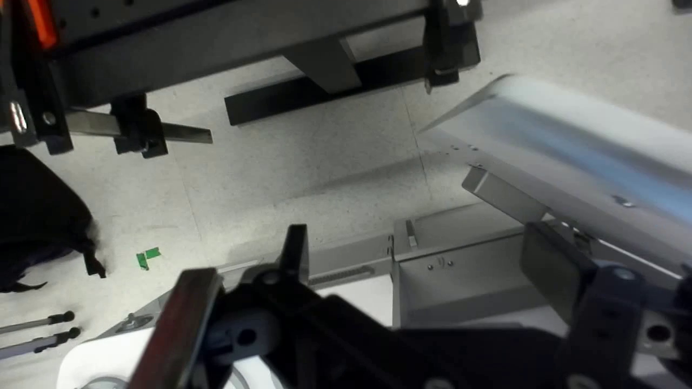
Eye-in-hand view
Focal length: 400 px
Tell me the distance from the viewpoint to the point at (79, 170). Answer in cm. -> Depth: 110 cm.
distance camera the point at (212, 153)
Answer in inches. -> It's roughly 41 in from the lens.
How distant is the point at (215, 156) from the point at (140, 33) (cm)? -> My estimate is 81 cm.
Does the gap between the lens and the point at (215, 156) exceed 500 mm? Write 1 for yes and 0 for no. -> 1
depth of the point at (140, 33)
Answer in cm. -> Maybe 26 cm.
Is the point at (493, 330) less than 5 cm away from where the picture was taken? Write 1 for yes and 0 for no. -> 0
